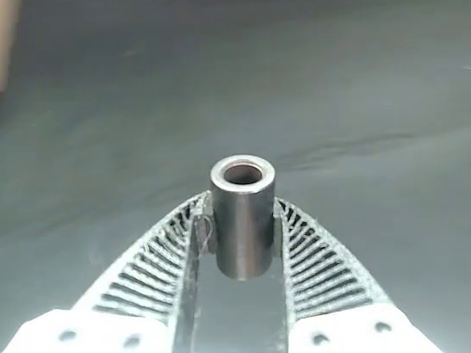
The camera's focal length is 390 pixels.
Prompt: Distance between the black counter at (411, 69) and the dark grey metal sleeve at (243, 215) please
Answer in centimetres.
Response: 28.4

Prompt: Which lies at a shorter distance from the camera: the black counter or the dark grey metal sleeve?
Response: dark grey metal sleeve

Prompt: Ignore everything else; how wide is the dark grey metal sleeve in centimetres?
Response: 1.9

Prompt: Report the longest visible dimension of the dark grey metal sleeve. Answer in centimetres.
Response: 4.3

